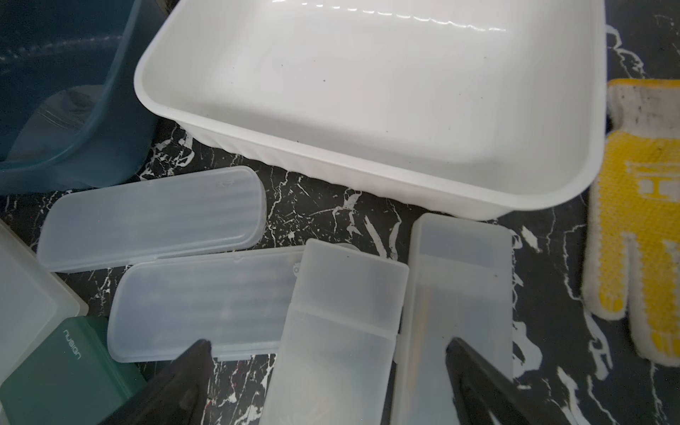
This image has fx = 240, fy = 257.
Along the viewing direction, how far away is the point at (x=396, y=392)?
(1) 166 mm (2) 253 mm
1
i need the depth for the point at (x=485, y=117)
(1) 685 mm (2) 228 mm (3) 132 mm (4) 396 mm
2
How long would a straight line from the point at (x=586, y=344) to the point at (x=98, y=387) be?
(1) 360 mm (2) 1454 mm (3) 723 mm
1
